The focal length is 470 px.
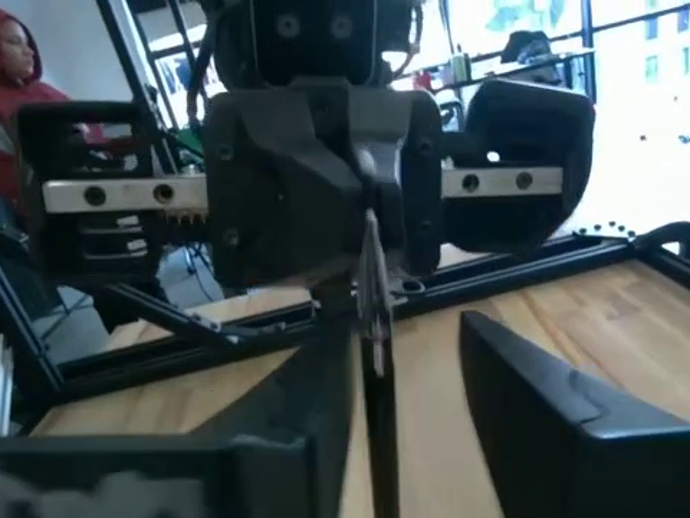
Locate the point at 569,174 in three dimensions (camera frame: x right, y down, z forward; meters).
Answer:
(0.080, -0.030, 0.161)

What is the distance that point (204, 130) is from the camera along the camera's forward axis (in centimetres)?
13.0

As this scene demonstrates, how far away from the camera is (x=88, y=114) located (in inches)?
5.45

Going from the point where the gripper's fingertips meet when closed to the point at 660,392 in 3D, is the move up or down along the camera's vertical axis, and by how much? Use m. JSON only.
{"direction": "down", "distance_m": 0.087}

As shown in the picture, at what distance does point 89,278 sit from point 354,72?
0.374 feet

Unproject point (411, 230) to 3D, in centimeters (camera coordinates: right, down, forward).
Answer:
(2.0, -0.9, 14.1)

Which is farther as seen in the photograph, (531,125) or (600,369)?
(600,369)

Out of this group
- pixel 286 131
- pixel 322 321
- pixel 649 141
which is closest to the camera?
pixel 286 131

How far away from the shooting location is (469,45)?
4050mm

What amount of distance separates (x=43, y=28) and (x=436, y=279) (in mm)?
3966

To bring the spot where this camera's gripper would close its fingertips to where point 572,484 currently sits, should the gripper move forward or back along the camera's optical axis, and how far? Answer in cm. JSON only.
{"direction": "back", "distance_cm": 5.0}

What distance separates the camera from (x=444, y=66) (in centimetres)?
379.5

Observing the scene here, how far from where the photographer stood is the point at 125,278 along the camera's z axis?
160 millimetres

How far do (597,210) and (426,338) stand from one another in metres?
2.579

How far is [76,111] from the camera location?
0.137 m

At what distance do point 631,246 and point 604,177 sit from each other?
9.891ft

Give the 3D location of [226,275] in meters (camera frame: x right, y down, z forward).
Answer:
(-0.034, 0.005, 0.138)

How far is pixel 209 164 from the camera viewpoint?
130 mm

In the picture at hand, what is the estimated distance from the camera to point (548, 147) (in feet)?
0.535

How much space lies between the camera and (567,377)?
0.070m

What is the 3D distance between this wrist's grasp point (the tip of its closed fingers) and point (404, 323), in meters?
0.442

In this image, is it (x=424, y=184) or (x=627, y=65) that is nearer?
(x=424, y=184)

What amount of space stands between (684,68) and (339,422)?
504.5 centimetres

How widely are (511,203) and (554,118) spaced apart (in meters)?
0.033

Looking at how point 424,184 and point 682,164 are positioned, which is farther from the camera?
point 682,164

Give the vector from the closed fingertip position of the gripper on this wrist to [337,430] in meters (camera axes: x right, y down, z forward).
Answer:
(-0.018, 0.011, -0.031)

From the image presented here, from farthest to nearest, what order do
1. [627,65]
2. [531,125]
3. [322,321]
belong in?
[627,65]
[322,321]
[531,125]
